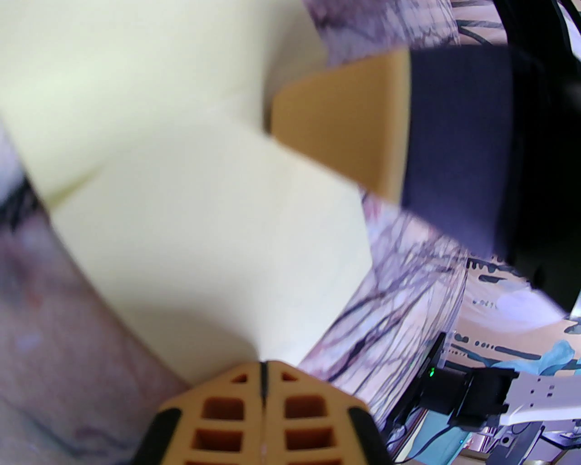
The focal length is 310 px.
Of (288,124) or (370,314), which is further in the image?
(370,314)

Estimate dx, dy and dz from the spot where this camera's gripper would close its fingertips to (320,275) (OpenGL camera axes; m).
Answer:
(0.027, 0.026, -0.021)

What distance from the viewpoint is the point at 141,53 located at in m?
0.055

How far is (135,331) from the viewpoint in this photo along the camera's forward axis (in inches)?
2.51

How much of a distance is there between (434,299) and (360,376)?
6.70 inches

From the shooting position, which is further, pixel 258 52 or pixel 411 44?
pixel 411 44

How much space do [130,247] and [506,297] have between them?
0.707 meters

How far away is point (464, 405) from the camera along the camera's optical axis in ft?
0.825

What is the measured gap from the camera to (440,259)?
0.267 metres

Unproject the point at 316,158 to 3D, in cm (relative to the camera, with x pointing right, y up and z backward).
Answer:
(1.3, 1.6, -7.1)

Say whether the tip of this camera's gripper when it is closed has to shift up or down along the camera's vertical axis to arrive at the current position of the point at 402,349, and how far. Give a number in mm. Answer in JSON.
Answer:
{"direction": "down", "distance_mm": 63}

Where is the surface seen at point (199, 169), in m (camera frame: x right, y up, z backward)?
(-0.015, 0.013, -0.071)

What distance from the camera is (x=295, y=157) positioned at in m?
0.093

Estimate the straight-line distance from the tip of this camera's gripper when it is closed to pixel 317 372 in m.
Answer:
0.049

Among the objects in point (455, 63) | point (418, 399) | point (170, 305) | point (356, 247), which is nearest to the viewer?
point (455, 63)

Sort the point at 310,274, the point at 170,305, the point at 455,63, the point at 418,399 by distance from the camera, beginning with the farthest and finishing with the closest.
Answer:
the point at 418,399
the point at 310,274
the point at 170,305
the point at 455,63

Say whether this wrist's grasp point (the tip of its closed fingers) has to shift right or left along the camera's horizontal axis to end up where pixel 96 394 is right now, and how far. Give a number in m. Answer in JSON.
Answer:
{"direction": "left", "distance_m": 0.036}

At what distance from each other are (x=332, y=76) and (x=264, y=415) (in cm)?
8.1

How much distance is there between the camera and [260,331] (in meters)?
0.094

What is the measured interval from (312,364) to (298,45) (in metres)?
0.124

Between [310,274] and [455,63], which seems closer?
[455,63]

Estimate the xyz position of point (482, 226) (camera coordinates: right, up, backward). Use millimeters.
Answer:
(53, -1, -58)

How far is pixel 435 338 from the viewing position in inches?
13.80

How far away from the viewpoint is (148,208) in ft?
0.207

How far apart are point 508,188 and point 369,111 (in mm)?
41

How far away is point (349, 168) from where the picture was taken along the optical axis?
65 mm

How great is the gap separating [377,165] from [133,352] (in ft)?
0.230
